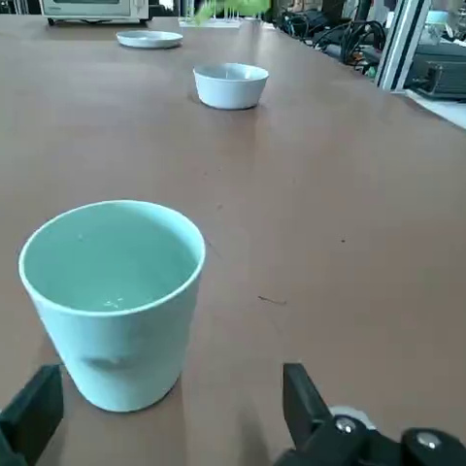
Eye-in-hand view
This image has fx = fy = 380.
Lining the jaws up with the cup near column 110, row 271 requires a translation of 3.9 centimeters to the left and 2.8 centimeters up.
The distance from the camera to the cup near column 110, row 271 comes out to 20.7 centimeters.
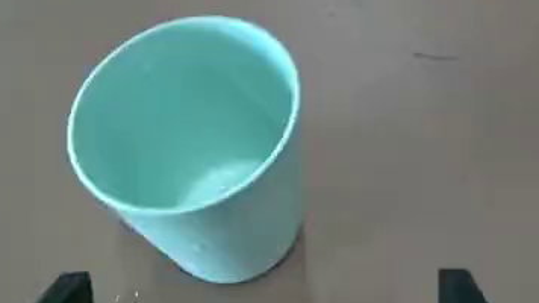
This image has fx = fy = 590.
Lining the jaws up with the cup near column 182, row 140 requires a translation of 4.3 centimeters to the left and 1.3 centimeters up.
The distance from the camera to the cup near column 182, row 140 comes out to 24.9 centimeters.
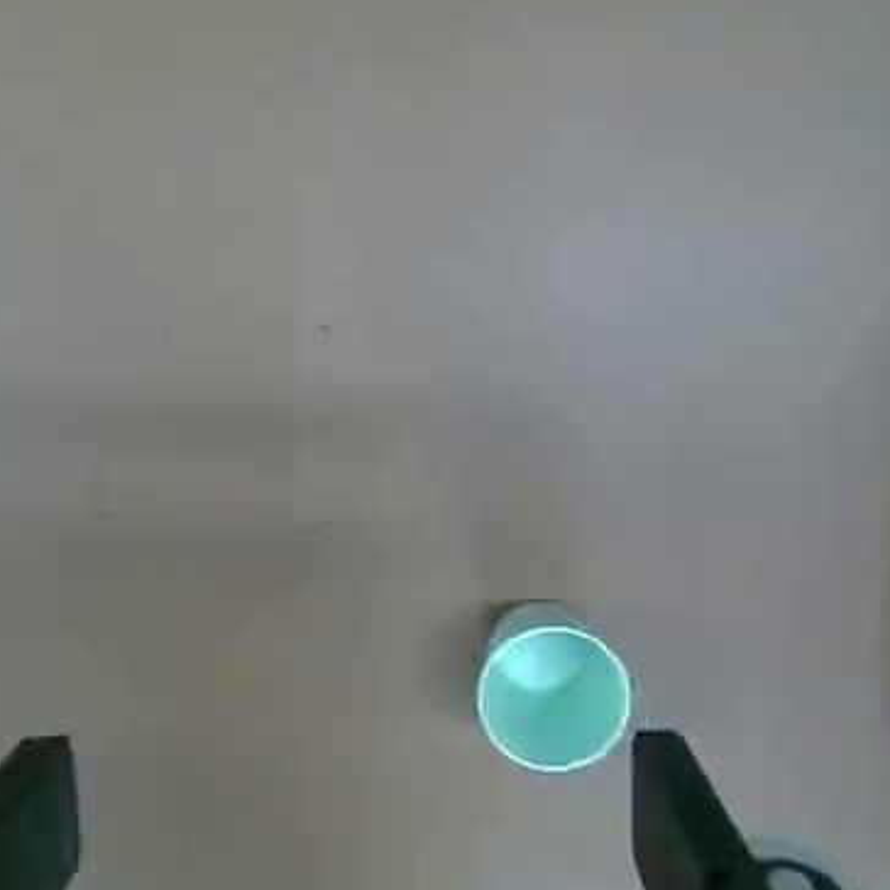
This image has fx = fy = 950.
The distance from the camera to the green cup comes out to 52.0 centimeters.
